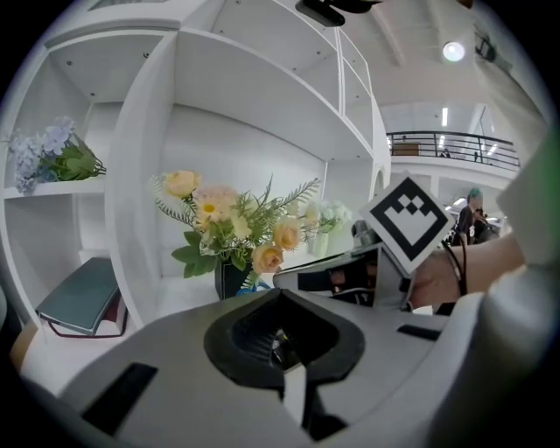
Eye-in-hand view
Checking: how far is the surface at 346,139 from my camera right now?
1: 38.5 centimeters
2: 57.9 centimeters
3: 87.2 centimeters

1

Which is farther from the spot the photo was taken from, the surface at 310,120 or the surface at 296,255?
1: the surface at 296,255
2: the surface at 310,120

1

Is the distance from the camera to the surface at 352,121 smaller than the distance from the camera to the surface at 299,101?
1: No
2: Yes

1

